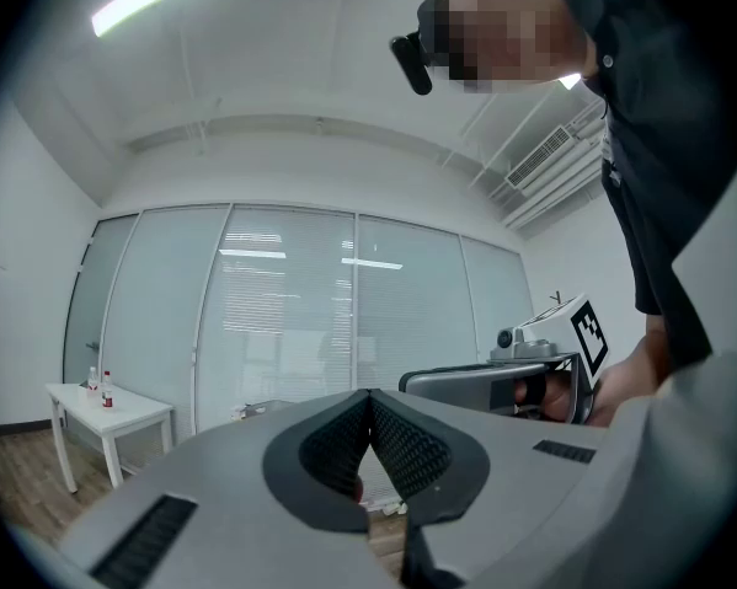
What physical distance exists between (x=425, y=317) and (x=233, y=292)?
141.8 centimetres

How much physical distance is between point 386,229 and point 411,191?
0.658 metres

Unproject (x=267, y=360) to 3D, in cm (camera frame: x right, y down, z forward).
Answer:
(-64.4, 42.1, 106.0)

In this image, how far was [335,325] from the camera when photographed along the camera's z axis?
122.7 cm

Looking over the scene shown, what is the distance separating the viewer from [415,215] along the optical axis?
1.709 meters

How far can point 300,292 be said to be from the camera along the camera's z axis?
48.82 inches

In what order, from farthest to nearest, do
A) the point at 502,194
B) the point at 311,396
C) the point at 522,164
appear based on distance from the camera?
the point at 502,194 → the point at 522,164 → the point at 311,396

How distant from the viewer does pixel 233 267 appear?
46.23 inches

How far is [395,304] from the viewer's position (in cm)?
137.1

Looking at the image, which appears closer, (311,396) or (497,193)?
(311,396)

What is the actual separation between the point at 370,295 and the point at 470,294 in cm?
94.7

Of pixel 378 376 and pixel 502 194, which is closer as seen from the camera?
pixel 378 376

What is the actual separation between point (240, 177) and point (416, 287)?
6.238 feet

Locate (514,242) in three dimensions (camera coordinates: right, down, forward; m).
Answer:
(1.939, -0.700, 2.052)

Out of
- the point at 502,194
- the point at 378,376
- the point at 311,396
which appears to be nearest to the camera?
the point at 311,396

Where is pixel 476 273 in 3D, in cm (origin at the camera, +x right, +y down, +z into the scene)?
(106.6, -21.1, 167.7)

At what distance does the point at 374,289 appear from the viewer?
1368mm

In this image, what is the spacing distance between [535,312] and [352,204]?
235.9 cm

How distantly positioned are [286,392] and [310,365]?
0.236m

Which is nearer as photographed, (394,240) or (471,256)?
(394,240)

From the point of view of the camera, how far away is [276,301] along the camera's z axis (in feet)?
3.877

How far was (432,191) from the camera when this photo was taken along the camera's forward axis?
6.252 ft

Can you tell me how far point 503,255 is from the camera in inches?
74.74
